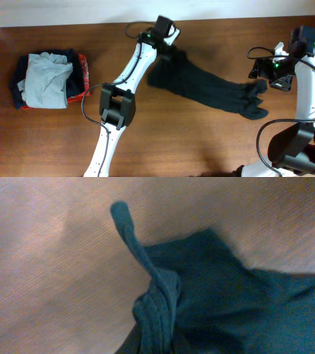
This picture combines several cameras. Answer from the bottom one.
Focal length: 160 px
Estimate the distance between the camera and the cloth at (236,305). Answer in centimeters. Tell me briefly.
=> Roughly 14.9 centimetres from the viewpoint.
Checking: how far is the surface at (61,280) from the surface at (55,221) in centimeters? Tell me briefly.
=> 5.9 centimetres
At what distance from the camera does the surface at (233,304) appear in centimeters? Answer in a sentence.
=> That's 14.9 centimetres.
